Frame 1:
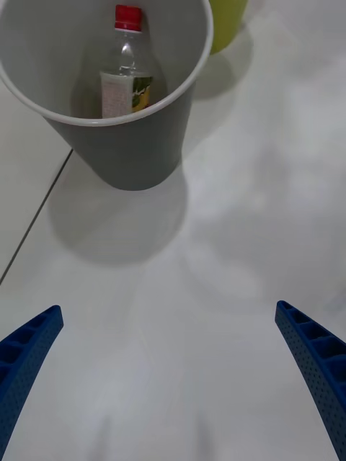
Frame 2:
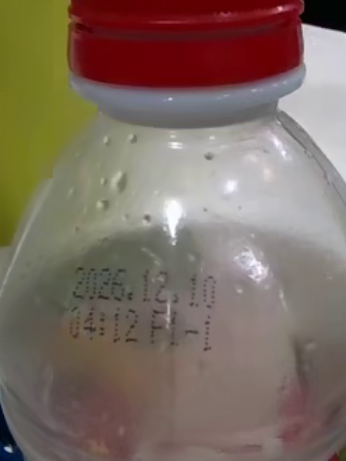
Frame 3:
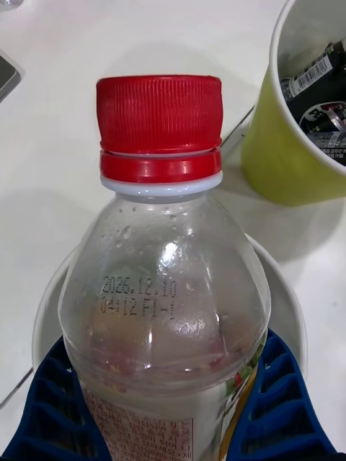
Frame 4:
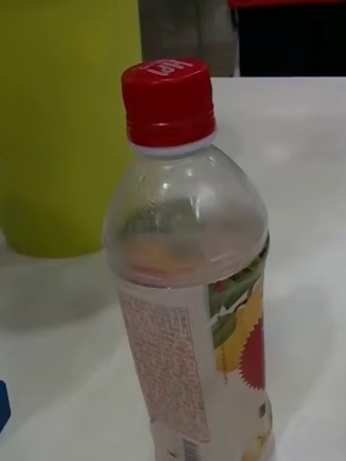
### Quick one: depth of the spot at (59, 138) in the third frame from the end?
0.324 meters

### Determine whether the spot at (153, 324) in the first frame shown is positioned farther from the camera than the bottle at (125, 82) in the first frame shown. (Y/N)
Y

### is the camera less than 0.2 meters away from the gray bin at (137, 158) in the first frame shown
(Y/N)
N

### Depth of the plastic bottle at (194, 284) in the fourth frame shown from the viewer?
0.173 meters

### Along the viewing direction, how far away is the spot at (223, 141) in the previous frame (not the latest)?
0.455 meters

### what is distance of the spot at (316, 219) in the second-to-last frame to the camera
0.445 meters

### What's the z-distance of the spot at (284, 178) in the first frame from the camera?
0.470 meters

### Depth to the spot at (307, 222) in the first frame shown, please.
0.453 meters

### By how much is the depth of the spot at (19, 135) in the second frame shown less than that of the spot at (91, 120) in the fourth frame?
0.083 meters

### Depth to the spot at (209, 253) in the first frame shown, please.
0.445 meters

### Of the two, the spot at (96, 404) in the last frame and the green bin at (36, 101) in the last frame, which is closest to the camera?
The spot at (96, 404) in the last frame

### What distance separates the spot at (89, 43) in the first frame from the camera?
0.354 meters

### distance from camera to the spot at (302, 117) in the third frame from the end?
0.525 meters

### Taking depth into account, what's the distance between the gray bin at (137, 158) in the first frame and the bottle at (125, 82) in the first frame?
0.098 meters

